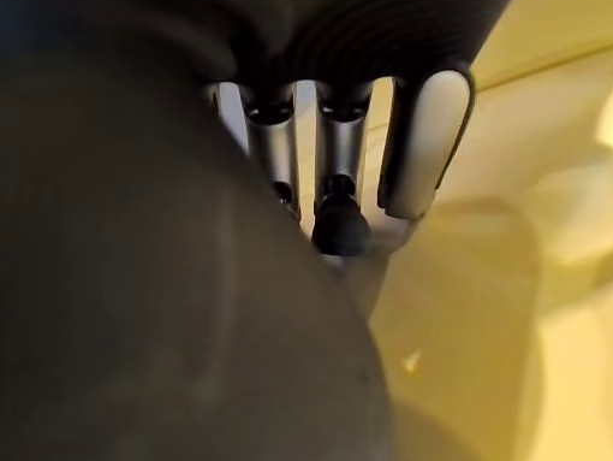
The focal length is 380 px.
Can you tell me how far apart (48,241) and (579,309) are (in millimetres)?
124

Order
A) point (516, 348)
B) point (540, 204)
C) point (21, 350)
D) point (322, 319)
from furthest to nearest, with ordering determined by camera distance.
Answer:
point (540, 204)
point (516, 348)
point (322, 319)
point (21, 350)

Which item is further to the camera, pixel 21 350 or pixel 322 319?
pixel 322 319

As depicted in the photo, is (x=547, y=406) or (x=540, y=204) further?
(x=540, y=204)

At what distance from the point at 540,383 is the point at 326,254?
6.7 centimetres

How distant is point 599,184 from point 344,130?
0.093 meters

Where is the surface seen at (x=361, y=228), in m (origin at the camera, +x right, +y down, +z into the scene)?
(0.017, -0.001, 0.117)

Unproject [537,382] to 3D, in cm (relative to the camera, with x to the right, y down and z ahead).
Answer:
(5.9, 3.9, 9.4)

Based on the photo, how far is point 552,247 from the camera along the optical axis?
0.398ft

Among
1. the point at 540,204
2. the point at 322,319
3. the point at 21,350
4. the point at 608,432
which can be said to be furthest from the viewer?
the point at 540,204

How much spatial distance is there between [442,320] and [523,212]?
0.056m

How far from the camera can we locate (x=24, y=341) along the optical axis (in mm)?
36

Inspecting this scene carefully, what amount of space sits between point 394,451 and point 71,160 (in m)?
0.091

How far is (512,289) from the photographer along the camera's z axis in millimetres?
116

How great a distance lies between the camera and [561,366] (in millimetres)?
95

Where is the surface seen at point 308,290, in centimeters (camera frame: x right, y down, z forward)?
(0.0, 1.0, 6.1)

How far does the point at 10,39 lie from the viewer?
0.045 meters

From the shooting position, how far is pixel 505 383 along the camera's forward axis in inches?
3.82

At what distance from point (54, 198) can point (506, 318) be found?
11.3 cm

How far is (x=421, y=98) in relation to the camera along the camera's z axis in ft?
0.264

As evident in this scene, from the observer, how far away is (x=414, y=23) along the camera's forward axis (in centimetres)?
6.8

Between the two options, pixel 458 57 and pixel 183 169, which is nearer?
pixel 183 169

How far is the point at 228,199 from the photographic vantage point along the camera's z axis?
5.7cm
